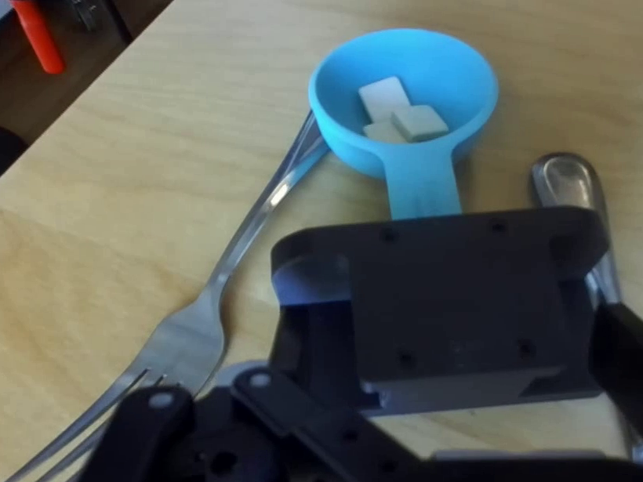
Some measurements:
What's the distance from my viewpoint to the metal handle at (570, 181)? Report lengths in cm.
21.6 centimeters.

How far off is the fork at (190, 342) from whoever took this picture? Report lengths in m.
0.193 meters.

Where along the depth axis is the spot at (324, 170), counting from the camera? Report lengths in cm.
23.8 centimeters.

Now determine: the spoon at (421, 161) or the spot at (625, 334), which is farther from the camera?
The spoon at (421, 161).

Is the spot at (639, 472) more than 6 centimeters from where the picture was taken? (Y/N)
Y.

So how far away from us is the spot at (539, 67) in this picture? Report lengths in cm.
26.5 centimeters.

